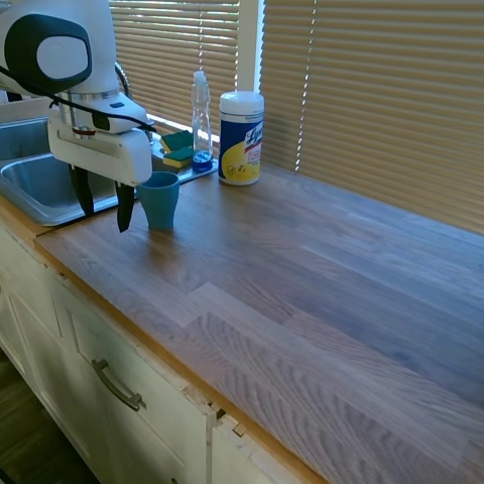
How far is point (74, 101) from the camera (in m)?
0.534
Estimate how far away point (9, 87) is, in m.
0.466
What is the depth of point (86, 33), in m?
0.472
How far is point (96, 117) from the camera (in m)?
0.532
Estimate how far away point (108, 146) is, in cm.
57.1
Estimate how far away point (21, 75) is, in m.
0.436
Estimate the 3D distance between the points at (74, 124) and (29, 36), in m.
0.142
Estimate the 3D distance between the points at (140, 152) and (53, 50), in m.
0.162
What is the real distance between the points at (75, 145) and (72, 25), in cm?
19.2
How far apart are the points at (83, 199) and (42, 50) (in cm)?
27.9
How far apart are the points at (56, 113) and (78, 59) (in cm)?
17.2
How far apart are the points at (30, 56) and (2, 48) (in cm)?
3.0
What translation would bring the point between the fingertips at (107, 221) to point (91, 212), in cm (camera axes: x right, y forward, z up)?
-3.3, 1.7, 1.7
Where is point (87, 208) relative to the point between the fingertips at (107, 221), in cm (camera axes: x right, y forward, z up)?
-3.7, 0.7, 2.3
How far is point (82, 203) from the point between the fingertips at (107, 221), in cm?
5.3
